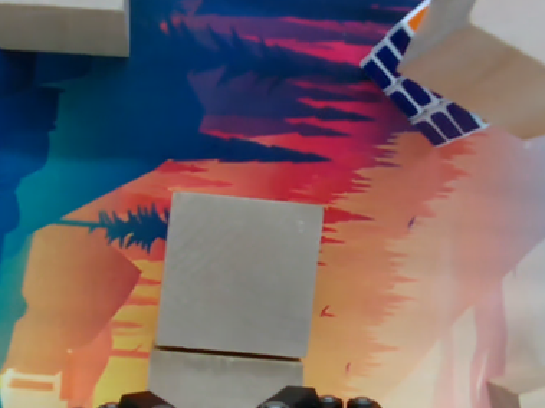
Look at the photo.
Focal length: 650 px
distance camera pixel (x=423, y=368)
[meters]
0.318
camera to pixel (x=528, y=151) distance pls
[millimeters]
334
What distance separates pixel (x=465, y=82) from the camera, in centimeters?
24.5
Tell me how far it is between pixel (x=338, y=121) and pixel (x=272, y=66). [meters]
0.041
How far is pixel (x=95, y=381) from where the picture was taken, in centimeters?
29.1
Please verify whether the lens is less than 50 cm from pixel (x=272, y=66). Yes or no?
Yes
